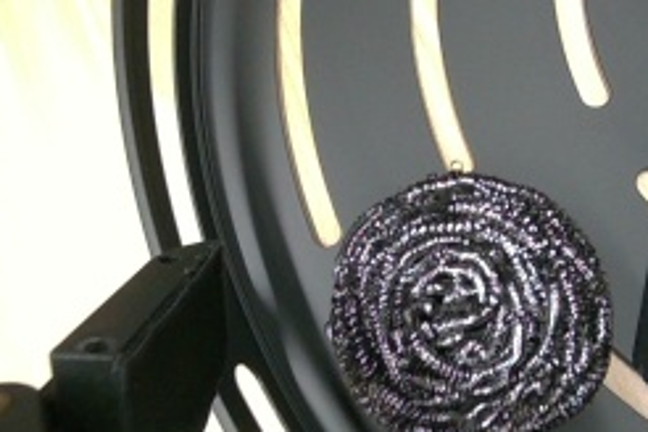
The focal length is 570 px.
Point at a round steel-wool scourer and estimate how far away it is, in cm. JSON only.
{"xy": [472, 325], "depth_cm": 10.7}
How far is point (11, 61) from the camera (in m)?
0.186
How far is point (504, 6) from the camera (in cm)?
15.7
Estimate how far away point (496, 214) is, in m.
0.112
